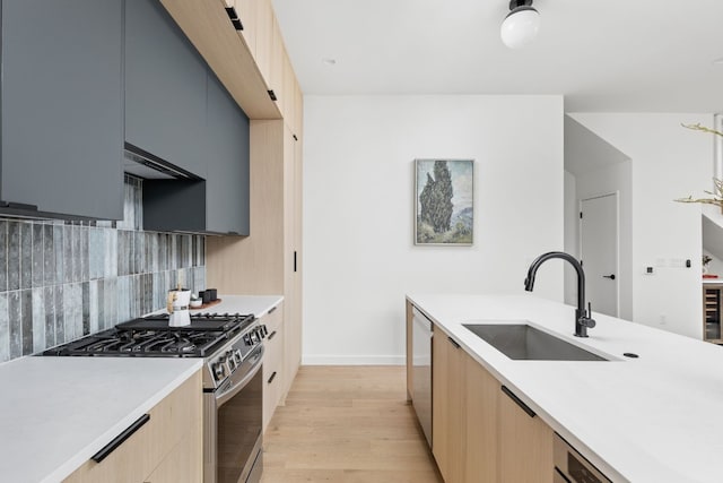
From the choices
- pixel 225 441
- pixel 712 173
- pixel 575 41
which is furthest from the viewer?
pixel 712 173

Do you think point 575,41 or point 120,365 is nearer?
point 120,365

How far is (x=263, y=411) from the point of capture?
207 cm

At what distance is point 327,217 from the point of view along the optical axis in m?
3.77

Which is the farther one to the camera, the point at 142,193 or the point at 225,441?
the point at 142,193

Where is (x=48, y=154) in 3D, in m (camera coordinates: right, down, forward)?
(-0.74, -0.20, 0.85)

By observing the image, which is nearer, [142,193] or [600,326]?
[600,326]

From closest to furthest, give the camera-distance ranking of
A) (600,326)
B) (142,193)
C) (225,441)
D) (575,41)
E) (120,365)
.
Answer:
(120,365) → (225,441) → (600,326) → (142,193) → (575,41)

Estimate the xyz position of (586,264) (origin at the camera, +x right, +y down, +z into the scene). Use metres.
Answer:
(3.23, 0.32, 5.14)

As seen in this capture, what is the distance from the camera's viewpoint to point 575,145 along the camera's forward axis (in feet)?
15.7

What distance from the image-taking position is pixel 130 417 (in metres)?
0.80

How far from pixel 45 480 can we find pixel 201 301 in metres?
1.76

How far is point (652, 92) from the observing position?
3.75 meters

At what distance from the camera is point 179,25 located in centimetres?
161

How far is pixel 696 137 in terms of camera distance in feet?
14.4

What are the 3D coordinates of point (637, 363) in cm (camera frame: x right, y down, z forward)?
(84, 37, 109)

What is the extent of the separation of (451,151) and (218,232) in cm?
260

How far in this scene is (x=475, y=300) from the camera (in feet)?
8.15

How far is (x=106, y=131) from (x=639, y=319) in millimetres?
5448

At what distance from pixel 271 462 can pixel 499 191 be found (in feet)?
10.5

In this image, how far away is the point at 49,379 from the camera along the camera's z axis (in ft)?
3.31

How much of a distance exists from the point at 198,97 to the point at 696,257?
558cm

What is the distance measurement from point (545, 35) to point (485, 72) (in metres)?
0.63
